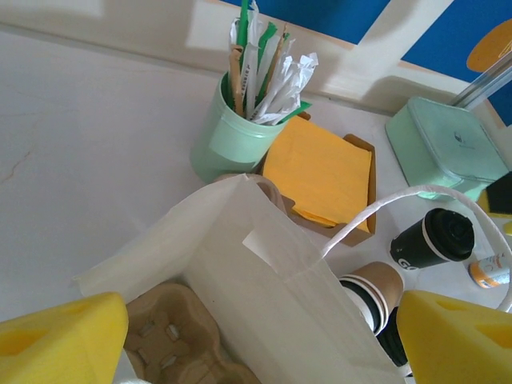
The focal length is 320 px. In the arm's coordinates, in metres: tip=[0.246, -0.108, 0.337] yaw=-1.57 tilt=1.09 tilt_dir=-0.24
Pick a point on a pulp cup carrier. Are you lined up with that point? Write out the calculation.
Pulp cup carrier: at (171, 336)
Spot straight below the gripper: (145, 374)
Offset right in the picture ~ 0.023 m
Offset up in the picture ~ 0.040 m
Picture right, in the arm's axes = (cos(yaw), sin(yaw)) = (cos(-1.57), sin(-1.57)) = (0.001, -1.000)
Picture up, in the arm's axes = (-sin(yaw), cos(yaw)) = (1.000, 0.001)
Move = offset right * picture right + offset up * picture up = 0.023 * (0.001, -1.000) + 0.040 * (1.000, 0.001) = (0.040, -0.023) m
Goal = tip + move = (0.246, -0.108) + (0.040, -0.023) = (0.286, -0.131) m
Distance to move = sqrt(0.040**2 + (-0.023)**2) = 0.046 m
Lined up (within 0.02 m)? 0.046 >= 0.02, so no
